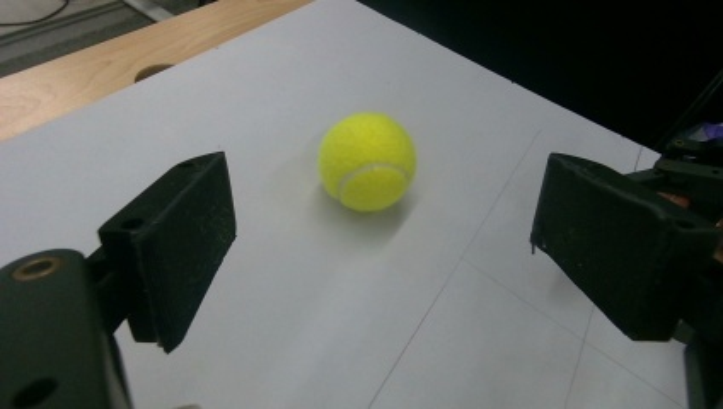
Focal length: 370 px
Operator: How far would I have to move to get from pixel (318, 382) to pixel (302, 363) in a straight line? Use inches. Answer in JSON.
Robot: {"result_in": 0.5}
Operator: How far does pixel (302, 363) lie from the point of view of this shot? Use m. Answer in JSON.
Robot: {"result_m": 0.202}
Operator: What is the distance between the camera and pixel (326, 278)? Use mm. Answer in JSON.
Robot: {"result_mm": 235}
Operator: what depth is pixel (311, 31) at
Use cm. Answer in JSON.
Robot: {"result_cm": 41.2}
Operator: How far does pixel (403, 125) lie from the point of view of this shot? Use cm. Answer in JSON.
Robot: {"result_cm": 34.0}
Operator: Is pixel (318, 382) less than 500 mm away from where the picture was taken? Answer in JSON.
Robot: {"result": true}
